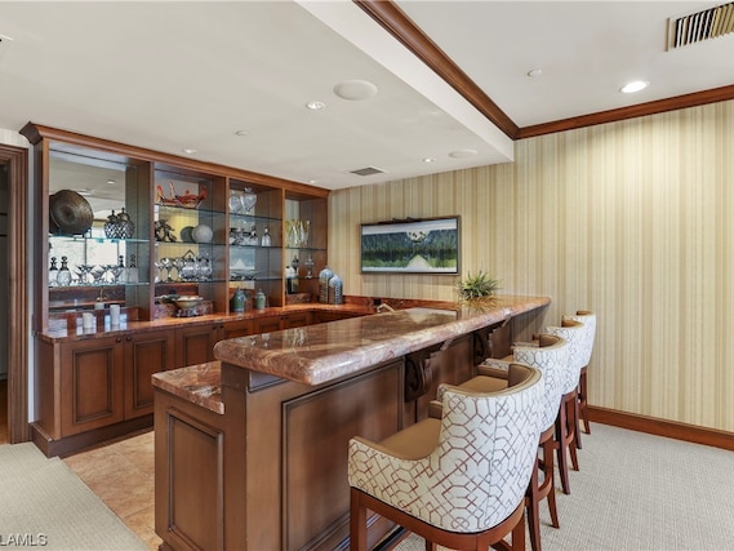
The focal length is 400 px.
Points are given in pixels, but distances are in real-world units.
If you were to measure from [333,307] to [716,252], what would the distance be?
374 cm

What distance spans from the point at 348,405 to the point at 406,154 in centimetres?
263

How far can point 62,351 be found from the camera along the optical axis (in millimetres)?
3007

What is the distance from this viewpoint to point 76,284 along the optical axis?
3.51 meters

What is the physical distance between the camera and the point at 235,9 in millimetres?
1646

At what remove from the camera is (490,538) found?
1231mm

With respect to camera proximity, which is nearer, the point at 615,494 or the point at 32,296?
the point at 615,494

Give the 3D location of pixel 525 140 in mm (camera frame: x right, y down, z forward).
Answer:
(1557, -1327, 3873)

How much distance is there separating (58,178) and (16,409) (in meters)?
1.92

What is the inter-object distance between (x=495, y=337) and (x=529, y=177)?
1598 mm

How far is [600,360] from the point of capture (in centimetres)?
351

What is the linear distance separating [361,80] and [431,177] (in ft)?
8.16

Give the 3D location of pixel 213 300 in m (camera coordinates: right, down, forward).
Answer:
(-1.70, 0.27, 4.45)

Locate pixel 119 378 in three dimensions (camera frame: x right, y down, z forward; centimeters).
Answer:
(-203, 85, 331)

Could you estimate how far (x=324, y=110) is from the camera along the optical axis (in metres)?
2.69

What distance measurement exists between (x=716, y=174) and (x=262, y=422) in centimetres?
365

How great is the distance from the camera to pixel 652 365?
326 cm

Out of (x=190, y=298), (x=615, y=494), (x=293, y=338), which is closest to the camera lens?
(x=293, y=338)

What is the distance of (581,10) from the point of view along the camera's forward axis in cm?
206

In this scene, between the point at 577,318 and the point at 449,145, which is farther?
the point at 449,145

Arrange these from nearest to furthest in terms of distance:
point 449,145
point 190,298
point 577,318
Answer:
point 577,318
point 449,145
point 190,298

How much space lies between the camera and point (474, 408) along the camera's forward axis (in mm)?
1127
